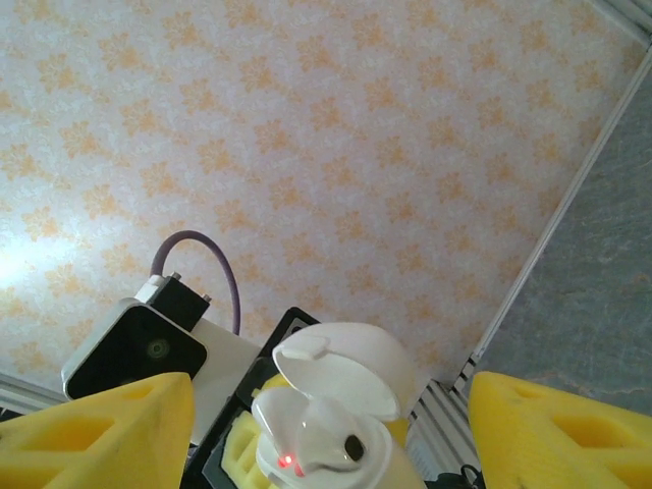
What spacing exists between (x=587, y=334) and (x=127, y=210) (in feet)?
2.212

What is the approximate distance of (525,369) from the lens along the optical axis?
56.3cm

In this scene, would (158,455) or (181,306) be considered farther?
(181,306)

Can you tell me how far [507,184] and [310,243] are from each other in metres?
0.367

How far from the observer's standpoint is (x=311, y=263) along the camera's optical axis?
0.680 m

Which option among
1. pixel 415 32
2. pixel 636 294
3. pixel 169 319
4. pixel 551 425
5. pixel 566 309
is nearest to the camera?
pixel 551 425

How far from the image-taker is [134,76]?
589mm

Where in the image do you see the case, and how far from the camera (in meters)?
(336, 464), 0.092 meters

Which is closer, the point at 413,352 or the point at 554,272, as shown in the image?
the point at 554,272

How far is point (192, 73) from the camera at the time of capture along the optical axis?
1.966 ft

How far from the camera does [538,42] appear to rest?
0.668m

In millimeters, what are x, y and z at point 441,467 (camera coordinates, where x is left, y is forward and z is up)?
(-176, 623, -357)

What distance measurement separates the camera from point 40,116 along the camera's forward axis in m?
0.581

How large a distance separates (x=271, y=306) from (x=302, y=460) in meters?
0.600

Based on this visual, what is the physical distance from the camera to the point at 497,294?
0.743 metres

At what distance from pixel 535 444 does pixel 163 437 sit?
68 millimetres

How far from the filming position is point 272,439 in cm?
9.7

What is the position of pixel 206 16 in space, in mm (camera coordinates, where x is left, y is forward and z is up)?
(184, 588, 334)
